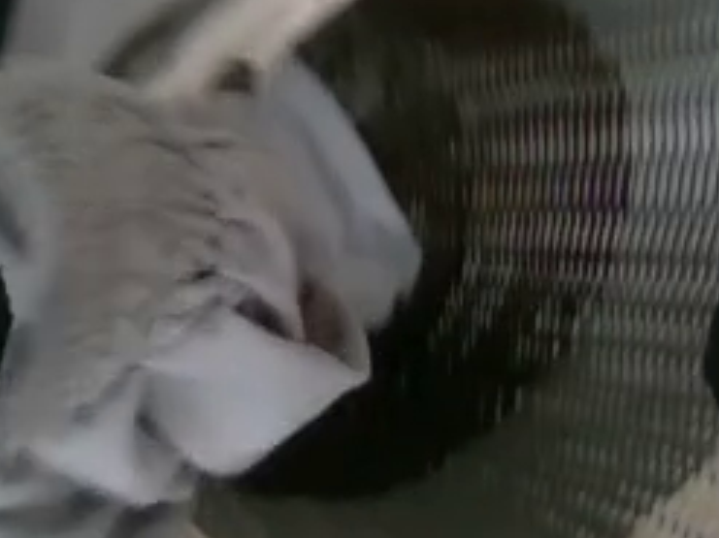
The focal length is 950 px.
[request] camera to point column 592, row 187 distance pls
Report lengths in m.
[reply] 0.642m
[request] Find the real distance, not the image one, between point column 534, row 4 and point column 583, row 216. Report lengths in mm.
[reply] 147mm
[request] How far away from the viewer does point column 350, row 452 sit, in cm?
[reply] 60.9cm
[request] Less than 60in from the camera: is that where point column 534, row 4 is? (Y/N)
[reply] Y
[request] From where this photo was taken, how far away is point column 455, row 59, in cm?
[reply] 63.9cm
